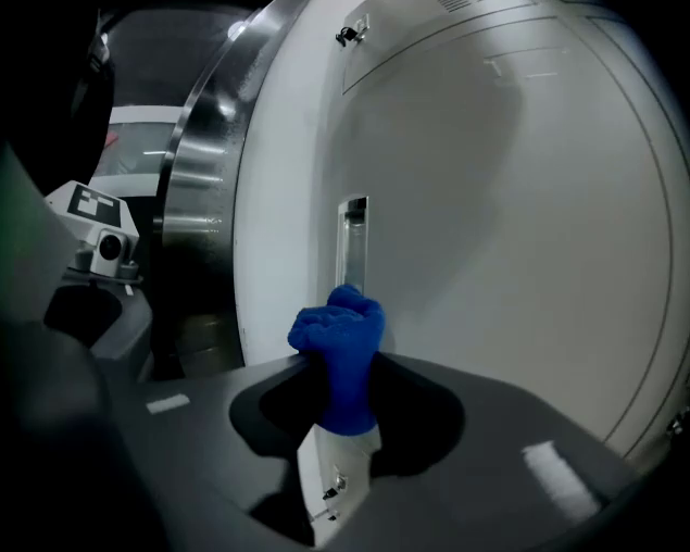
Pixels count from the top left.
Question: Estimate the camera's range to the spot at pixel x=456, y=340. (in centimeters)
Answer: Depth: 8.9 centimeters.

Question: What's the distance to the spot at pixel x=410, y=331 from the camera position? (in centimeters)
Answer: Roughly 11.4 centimeters from the viewpoint.

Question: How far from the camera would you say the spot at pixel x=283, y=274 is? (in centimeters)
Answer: Approximately 22.3 centimeters.

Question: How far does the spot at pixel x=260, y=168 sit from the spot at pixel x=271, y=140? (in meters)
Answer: 0.051 meters

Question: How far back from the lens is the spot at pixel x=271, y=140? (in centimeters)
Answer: 18.7 centimeters.

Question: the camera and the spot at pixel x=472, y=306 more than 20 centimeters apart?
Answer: nope

